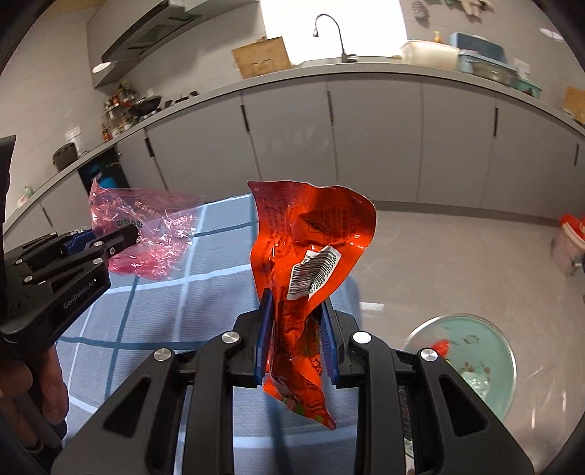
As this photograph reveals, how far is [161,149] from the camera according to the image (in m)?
1.265

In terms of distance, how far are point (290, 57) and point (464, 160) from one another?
49.84 inches

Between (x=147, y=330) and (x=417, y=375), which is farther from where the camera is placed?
(x=147, y=330)

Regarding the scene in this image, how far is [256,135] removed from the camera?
3.495 ft

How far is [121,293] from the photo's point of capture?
28.0 centimetres

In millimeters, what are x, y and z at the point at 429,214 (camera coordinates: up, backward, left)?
(140, -1071, -741)

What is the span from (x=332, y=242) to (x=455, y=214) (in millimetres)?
1275

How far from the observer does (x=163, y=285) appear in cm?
28.5

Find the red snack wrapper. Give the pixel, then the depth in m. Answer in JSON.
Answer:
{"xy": [311, 233], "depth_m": 0.096}

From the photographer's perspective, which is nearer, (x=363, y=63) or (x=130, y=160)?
(x=363, y=63)

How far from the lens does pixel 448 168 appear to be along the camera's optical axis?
0.876 metres

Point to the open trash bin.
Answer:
[471, 361]

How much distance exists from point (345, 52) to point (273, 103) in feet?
2.150

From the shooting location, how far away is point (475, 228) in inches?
36.20

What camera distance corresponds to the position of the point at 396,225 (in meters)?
1.058

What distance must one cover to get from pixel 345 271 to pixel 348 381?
4.3 cm

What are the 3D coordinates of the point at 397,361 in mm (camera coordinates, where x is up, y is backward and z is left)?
(-42, -64, -36)

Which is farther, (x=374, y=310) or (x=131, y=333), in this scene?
(x=374, y=310)

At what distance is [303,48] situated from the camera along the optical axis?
111.6cm
